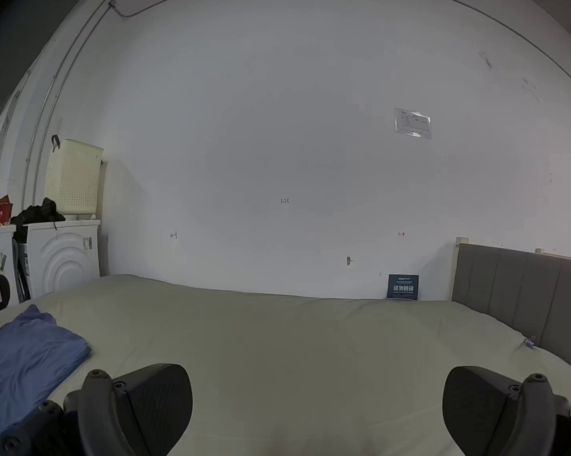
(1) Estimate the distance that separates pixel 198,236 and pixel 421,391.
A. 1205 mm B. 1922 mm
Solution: A
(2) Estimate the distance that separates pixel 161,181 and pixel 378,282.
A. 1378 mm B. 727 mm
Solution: A
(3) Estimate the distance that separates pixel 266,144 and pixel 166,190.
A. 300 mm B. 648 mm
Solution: B
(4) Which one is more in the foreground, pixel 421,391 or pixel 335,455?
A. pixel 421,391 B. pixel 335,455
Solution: B
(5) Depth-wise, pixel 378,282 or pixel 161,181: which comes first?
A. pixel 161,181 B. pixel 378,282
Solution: B
